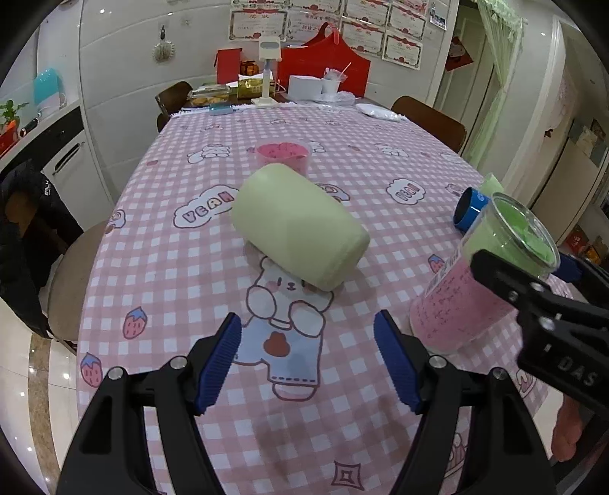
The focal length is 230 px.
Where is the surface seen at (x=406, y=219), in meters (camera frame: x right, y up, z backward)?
(0.136, 0.048, -0.296)

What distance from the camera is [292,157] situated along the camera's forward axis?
23.1cm

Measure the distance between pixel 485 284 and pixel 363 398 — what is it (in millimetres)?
117

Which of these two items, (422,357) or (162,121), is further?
(162,121)

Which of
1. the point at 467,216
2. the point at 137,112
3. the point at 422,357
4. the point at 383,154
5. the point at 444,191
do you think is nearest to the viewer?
the point at 422,357

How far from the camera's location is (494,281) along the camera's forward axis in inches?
3.52

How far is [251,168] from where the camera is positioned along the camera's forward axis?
1.093 feet

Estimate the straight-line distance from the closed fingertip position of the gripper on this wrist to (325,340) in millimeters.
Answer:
60

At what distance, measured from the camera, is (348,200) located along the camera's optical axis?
30.6 centimetres

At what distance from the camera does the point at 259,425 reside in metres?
0.13

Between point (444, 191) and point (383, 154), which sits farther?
point (383, 154)

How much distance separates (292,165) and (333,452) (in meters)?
0.26

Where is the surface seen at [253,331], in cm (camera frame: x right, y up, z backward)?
(-4.1, -6.0, -17.5)

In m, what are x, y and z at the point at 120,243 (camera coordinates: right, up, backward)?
(-0.216, 0.014, -0.209)

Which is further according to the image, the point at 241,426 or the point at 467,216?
the point at 467,216

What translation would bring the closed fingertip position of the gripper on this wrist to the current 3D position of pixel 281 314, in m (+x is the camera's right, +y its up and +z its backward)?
(-0.020, -0.014, -0.058)

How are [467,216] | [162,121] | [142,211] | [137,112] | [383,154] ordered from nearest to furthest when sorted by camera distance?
[142,211] < [467,216] < [383,154] < [162,121] < [137,112]

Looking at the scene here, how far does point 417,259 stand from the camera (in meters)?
0.25

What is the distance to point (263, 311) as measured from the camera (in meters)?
0.19

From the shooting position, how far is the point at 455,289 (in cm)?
13.7

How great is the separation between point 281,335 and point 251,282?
56 mm

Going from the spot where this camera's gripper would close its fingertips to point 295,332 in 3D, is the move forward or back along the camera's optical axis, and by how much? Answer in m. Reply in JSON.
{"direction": "forward", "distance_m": 0.049}

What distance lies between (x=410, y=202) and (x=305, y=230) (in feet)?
0.76

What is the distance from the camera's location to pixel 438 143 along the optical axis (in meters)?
0.60

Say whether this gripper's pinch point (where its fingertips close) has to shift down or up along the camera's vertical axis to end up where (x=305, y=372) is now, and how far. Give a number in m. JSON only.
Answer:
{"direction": "down", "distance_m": 0.052}

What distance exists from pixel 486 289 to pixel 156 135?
4.539 ft

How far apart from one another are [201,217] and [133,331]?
14.9 centimetres
